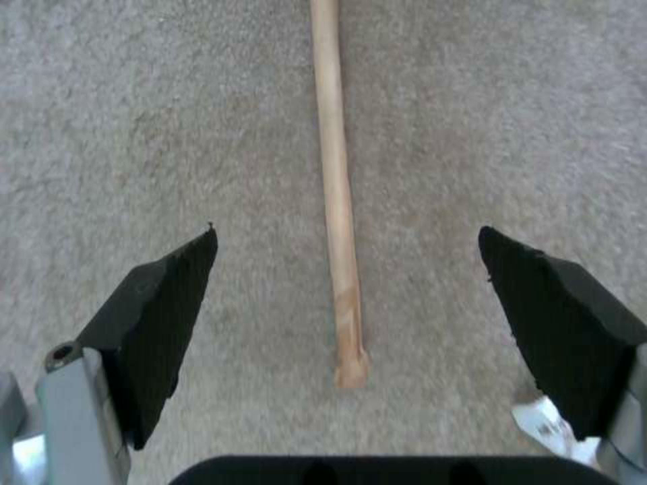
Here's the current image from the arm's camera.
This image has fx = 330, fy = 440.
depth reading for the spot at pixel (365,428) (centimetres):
20
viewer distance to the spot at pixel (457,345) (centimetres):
20
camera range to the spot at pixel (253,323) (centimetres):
19
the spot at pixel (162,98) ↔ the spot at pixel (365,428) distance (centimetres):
19
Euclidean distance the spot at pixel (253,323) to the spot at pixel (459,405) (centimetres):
13
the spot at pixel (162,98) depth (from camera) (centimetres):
18
